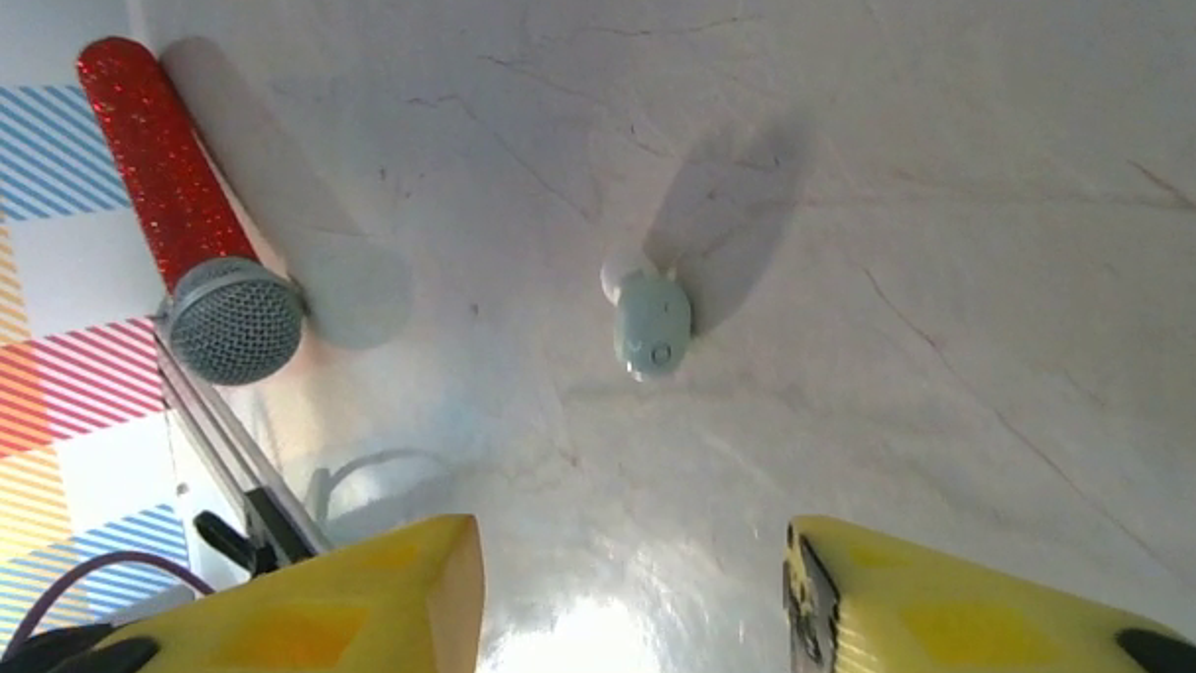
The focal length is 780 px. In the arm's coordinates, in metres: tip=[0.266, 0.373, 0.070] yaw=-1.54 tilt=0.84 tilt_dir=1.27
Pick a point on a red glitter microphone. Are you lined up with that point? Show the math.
Red glitter microphone: at (187, 233)
Going straight down, the gripper lands at: (881, 415)
Gap right in the picture ≈ -0.302 m
Gap up in the picture ≈ 0.002 m
Picture right, in the arm's axes = (cos(yaw), sin(yaw)) = (cos(-1.54), sin(-1.54)) = (0.031, -1.000)
Picture up, in the arm's axes = (-sin(yaw), cos(yaw)) = (1.000, 0.031)
Move = gap right × picture right + gap up × picture up = -0.302 × (0.031, -1.000) + 0.002 × (1.000, 0.031) = (-0.007, 0.302) m
New position = tip + move = (0.266, 0.373) + (-0.007, 0.302) = (0.259, 0.675) m
Length of the move = √((-0.007)² + 0.302²) = 0.302 m
Lined up (within 0.02 m)? 0.302 ≥ 0.02, so no
